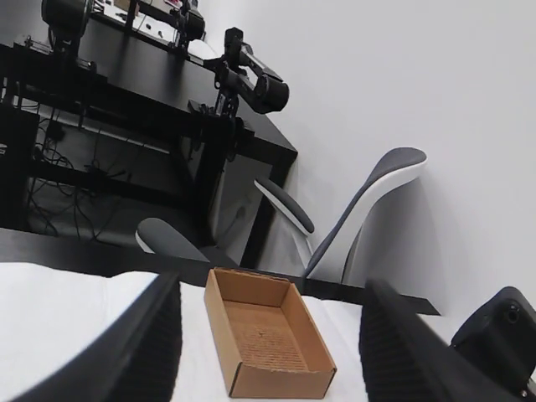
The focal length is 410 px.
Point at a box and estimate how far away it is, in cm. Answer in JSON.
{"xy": [252, 368], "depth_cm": 37.6}
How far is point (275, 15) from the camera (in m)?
1.387
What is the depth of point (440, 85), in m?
0.770
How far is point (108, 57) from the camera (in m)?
1.081
